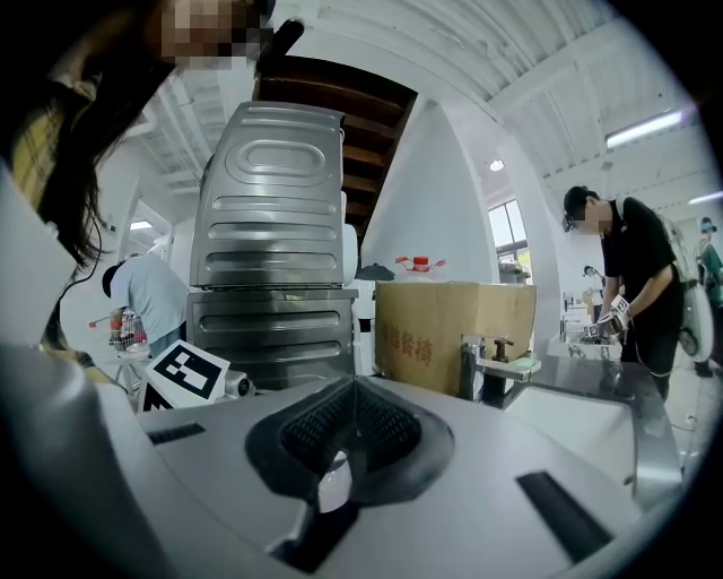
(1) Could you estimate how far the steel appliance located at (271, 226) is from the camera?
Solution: 45.8 cm
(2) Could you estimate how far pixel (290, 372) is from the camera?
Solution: 45.0 cm
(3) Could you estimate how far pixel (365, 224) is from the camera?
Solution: 187.2 cm
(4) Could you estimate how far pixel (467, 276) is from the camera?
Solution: 89.7 cm
